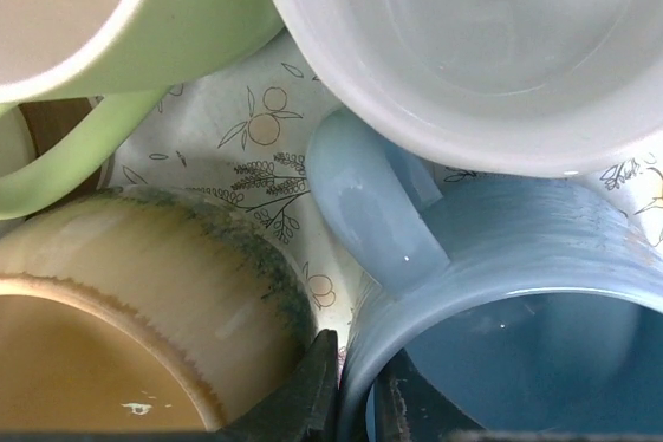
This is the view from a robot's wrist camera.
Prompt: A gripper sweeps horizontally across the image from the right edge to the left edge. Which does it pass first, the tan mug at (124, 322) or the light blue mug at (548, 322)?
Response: the light blue mug

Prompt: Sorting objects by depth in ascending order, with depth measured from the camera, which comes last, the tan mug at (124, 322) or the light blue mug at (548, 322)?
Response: the light blue mug

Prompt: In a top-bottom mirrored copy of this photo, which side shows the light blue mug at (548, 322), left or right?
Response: right

